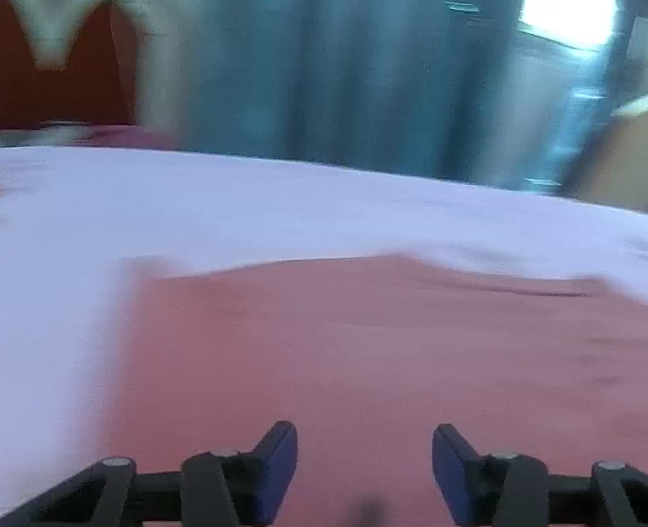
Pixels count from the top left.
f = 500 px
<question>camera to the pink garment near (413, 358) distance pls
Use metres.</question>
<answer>That's 0.278 m.</answer>
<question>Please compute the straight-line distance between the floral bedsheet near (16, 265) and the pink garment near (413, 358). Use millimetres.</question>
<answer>Around 295 mm, point to point.</answer>
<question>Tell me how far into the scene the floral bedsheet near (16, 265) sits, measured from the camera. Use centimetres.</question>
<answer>Somewhere near 32.2 cm.</answer>
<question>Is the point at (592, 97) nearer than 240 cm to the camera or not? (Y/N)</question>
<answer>Y</answer>
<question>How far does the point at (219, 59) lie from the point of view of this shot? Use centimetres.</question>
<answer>About 124.6 cm from the camera.</answer>
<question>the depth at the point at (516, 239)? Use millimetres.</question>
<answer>It's about 453 mm away.</answer>
